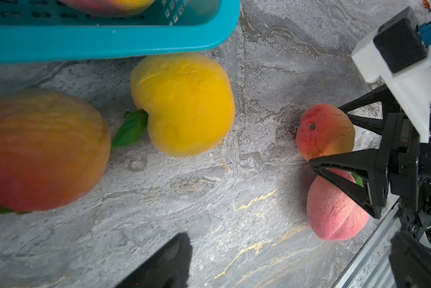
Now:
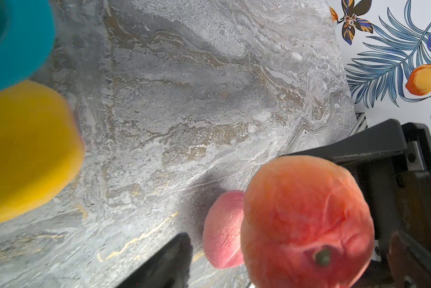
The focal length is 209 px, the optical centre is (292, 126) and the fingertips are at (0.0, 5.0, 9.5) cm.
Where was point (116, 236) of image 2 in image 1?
[244, 192]
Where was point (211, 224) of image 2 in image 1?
[316, 197]
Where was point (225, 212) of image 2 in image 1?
[329, 186]
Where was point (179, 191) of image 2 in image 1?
[287, 164]
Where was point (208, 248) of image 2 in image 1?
[314, 219]
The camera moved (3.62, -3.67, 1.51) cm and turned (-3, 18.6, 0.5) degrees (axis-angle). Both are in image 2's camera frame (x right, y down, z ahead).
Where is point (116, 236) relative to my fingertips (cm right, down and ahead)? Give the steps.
Same point in image 1: (244, 192)
Lens distortion: small
With the camera's turn undone = (244, 192) rotated by (3, -18.6, -0.5) degrees = (166, 189)
Disparity in x = 166 − 116 = 50 px
Pixels from centre = 166 − 292 = -126 px
Depth = (focal length × move right − pixels from centre × move ahead) ÷ disparity = (209 × 3.62 − (-126) × 1.51) ÷ 50 = (756.58 − (-190.26)) ÷ 50 = 946.84 ÷ 50 = 18.9 cm
Right of the camera ≈ -15.9 cm
Down from the camera ≈ 9.3 cm
Offset = (right, down, depth) − fingertips = (-15.9, 9.3, 18.9) − (0.0, 5.0, 9.5) = (-15.9, 4.3, 9.4) cm
Would closing now pinch that exact spot? no
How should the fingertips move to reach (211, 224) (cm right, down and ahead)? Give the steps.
Same point in image 1: (316, 197)
Lens distortion: small
With the camera's turn undone = (316, 197) rotated by (3, -18.6, -0.5) degrees = (248, 186)
Disparity in y = 186 − 224 = -38 px
Pixels from centre = 186 − 126 = 60 px
Depth = (focal length × move down − pixels from centre × move ahead) ÷ disparity = (209 × (-3.67) − 60 × 1.51) ÷ (-38) = (-767.03 − 90.6) ÷ (-38) = -857.63 ÷ (-38) = 22.6 cm
Right of the camera ≈ -8.7 cm
Down from the camera ≈ 9.9 cm
Offset = (right, down, depth) − fingertips = (-8.7, 9.9, 22.6) − (0.0, 5.0, 9.5) = (-8.7, 4.9, 13.1) cm
Would closing now pinch that exact spot? no
